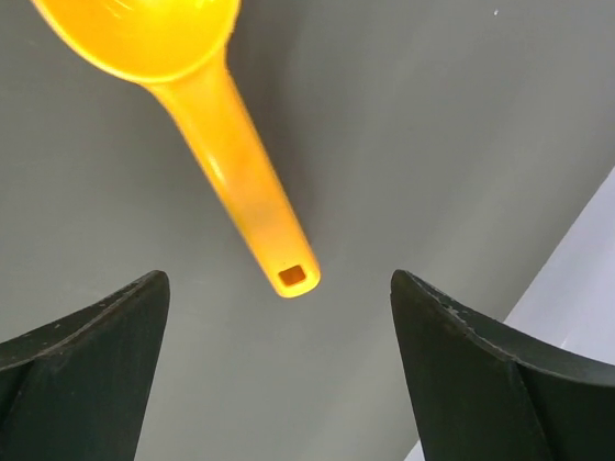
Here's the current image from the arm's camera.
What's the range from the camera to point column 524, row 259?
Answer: 27.2 centimeters
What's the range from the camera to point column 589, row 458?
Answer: 5.9 centimeters
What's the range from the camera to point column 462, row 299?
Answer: 26.7 centimeters
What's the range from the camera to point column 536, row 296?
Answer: 29.4 centimeters
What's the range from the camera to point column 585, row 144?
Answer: 25.3 centimeters
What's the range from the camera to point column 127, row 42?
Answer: 13.2 centimeters
